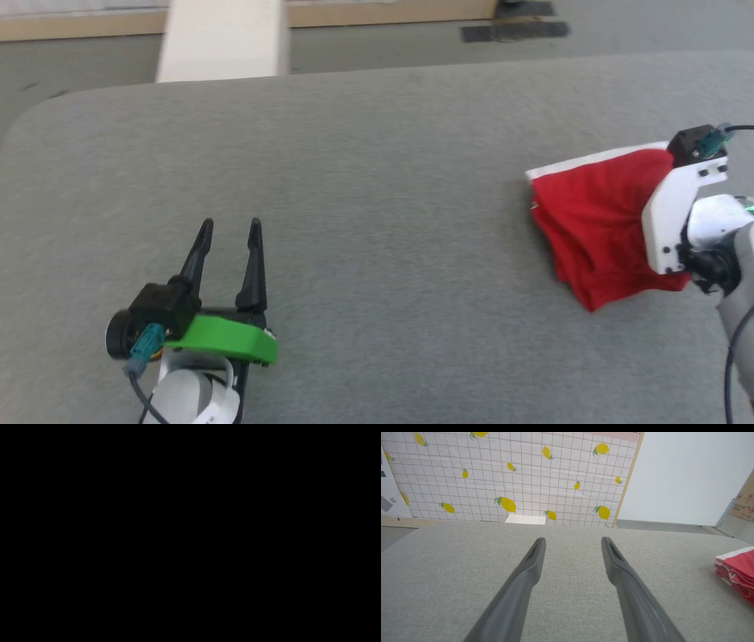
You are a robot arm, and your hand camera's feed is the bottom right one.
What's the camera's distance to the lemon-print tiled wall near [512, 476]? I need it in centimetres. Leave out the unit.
74.9
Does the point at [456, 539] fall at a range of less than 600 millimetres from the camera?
Yep.
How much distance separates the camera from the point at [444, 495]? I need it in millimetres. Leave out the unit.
766
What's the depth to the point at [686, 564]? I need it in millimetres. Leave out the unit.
297
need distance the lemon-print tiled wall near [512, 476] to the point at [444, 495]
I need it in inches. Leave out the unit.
15.9
